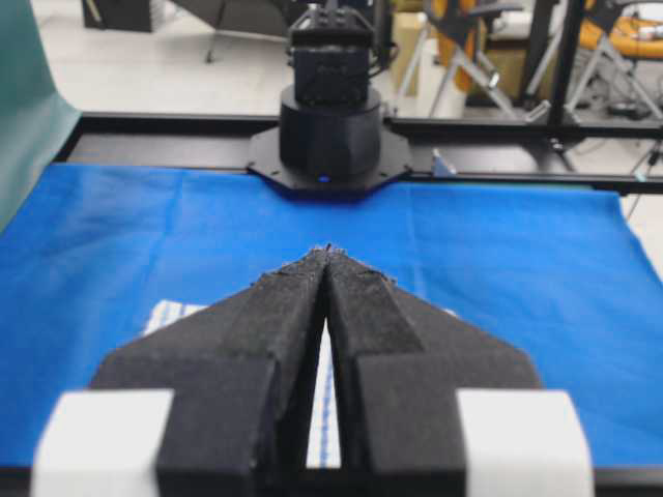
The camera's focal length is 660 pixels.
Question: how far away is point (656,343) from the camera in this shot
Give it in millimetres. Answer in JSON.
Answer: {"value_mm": 98}

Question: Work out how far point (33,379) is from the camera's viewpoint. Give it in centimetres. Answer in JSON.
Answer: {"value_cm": 9}

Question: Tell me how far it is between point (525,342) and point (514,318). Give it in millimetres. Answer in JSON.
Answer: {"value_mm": 6}

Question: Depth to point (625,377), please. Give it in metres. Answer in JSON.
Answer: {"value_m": 0.09}

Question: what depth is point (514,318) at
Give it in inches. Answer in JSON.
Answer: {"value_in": 5}

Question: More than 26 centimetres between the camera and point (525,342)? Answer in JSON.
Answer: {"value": false}

